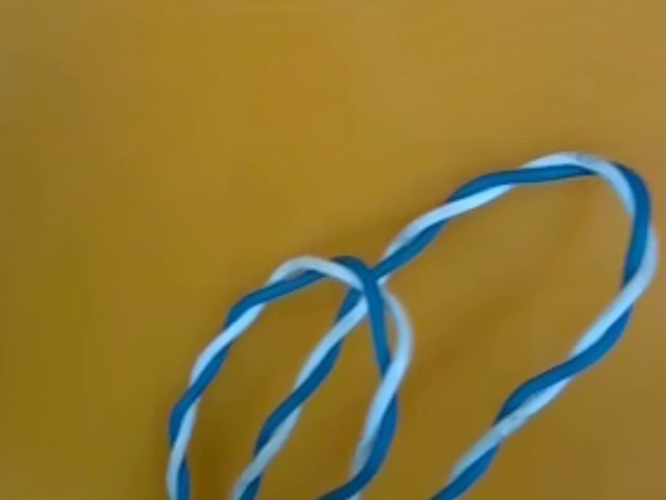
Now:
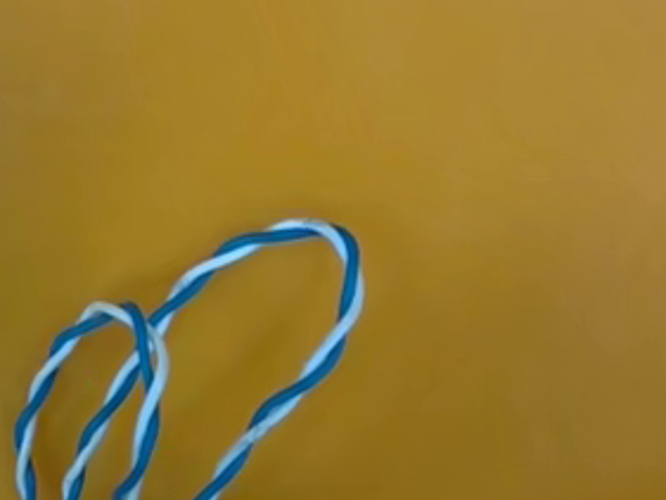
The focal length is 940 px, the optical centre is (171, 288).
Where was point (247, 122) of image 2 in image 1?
[517, 25]
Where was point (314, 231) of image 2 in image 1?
[587, 169]
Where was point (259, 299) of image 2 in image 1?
[498, 258]
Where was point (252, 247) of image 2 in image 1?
[503, 189]
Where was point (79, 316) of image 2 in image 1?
[271, 275]
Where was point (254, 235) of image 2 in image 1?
[507, 174]
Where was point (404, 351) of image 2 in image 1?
out of view
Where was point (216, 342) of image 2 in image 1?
[437, 312]
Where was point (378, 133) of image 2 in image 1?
out of view
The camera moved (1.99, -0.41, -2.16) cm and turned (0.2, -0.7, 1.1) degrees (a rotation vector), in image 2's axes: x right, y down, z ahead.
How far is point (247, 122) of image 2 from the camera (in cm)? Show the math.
Same point in image 1: (517, 25)
Lens distortion: small
With the camera's turn undone = (517, 25) rotated by (-0.2, 0.7, -1.1) degrees = (525, 21)
Shift in x = 525 - 247 = 278 px
Pixels from centre = 525 - 171 = 354 px
Depth = (focal length · move right - pixels from centre · move ahead) / shift = (940 · 1.99 - 354 · (-2.16)) / 278 = (1870.6 - (-764.64)) / 278 = 2635.24 / 278 = 9.5 cm
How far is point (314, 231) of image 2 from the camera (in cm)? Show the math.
Same point in image 1: (587, 169)
Lens distortion: small
With the camera's turn undone = (587, 169) rotated by (-0.2, 0.7, -1.1) degrees = (598, 164)
Shift in x = 598 - 314 = 284 px
Pixels from centre = 598 - 171 = 427 px
Depth = (focal length · move right - pixels from centre · move ahead) / shift = (940 · 1.99 - 427 · (-2.16)) / 284 = (1870.6 - (-922.32)) / 284 = 2792.92 / 284 = 9.8 cm
